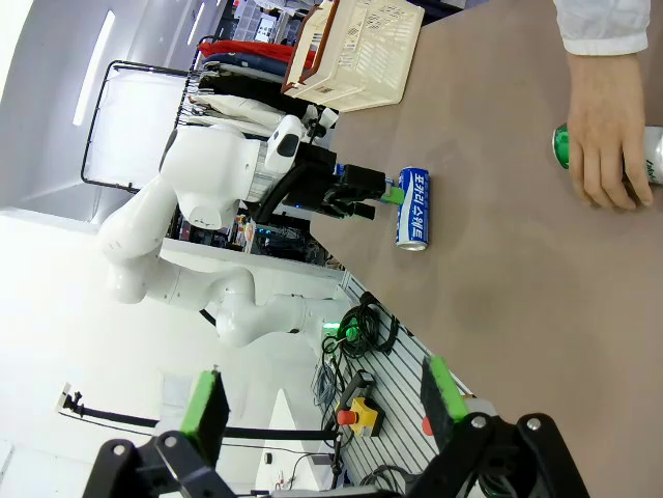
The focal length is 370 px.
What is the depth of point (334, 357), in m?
1.072
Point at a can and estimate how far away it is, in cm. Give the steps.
Location: (415, 178)
Edge pixels: (411, 249), (415, 168)
Span in the image = sqrt((415 - 411)**2 + (249 - 168)**2) = 81 px
Physical span ~ 13.5 cm
Depth = focal length * physical span / span in the image = 370 * 13.5 / 81 = 61.7 cm
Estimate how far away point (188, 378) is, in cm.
223.0
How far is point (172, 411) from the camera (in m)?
2.165
